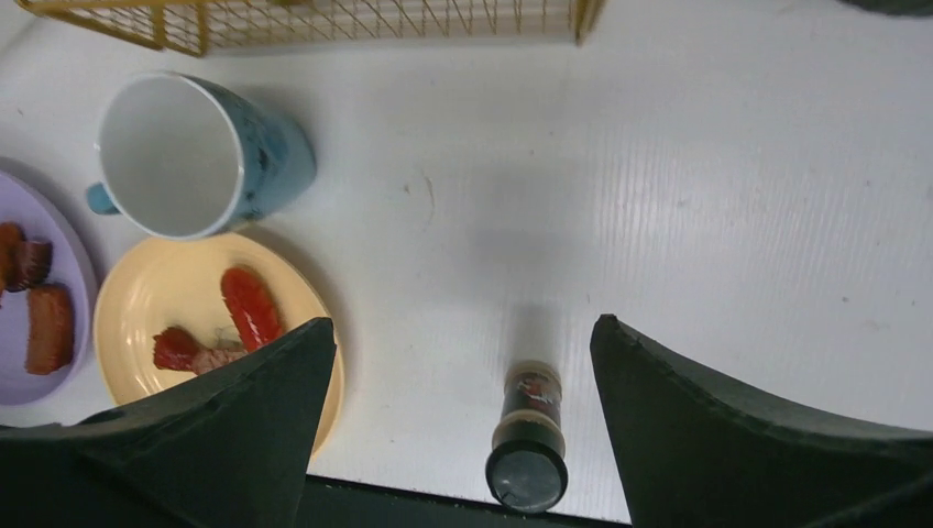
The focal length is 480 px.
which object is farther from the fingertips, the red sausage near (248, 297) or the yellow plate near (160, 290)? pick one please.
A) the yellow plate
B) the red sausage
A)

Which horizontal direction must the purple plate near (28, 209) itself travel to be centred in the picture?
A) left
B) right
B)

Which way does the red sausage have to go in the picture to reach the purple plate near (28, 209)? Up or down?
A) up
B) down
A)

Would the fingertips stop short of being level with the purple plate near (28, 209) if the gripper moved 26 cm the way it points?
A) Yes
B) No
B)

